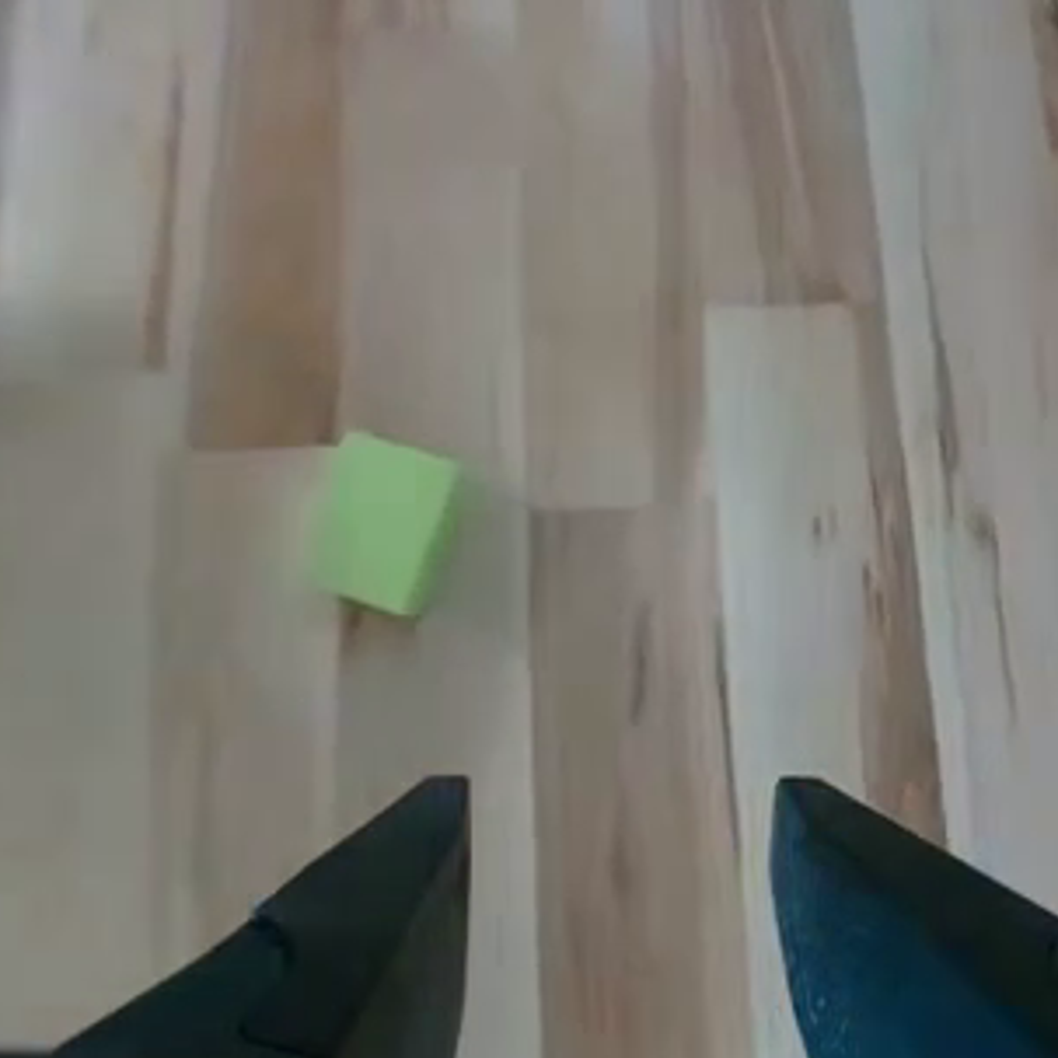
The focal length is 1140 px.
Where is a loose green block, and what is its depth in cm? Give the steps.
Position in the image: (382, 529)
Opposite edges: (352, 600), (401, 444)
Apparent size = sqrt((401 - 352)^2 + (600 - 444)^2) = 164 px
Real size ≈ 3.7 cm
Distance = focal length * real size / apparent size = 1140 * 3.7 / 164 = 25.7 cm
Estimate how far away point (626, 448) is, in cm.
26.9
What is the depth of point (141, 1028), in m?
0.062
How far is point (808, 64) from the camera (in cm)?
29.2
